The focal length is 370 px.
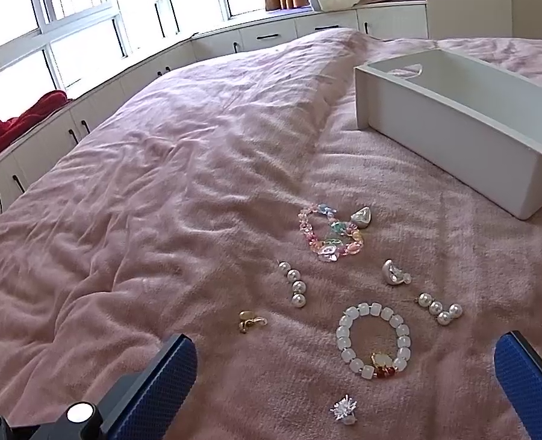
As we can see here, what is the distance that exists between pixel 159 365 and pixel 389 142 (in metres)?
0.470

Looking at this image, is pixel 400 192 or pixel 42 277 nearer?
pixel 400 192

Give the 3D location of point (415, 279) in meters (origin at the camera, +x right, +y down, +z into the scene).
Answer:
(0.129, 0.054, 0.312)

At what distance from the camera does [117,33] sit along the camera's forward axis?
2368mm

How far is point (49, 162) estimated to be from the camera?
1.373 m

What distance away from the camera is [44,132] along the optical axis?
1338 millimetres

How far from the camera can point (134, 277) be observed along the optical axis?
0.396m

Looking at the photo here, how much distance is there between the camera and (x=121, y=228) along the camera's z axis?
508 mm

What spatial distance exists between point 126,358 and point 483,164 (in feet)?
1.336

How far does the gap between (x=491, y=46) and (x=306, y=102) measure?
26.08 inches

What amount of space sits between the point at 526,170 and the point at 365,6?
1772 mm

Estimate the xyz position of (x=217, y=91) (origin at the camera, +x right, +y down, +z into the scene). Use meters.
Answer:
(-0.153, -0.343, 0.954)

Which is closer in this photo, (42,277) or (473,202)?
(473,202)

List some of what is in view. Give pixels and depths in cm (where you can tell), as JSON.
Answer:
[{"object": "colourful bead bracelet", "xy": [330, 232]}, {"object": "empty white box", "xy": [477, 124], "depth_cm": 33.2}, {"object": "pink bedspread", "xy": [158, 209]}, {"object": "white bead bracelet", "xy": [373, 341]}, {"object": "gold ring", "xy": [247, 320]}]

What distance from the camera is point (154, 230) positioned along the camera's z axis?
0.447 metres

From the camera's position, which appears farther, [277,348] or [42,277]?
[42,277]

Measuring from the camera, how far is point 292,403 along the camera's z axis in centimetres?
24.2

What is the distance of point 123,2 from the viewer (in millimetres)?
2340
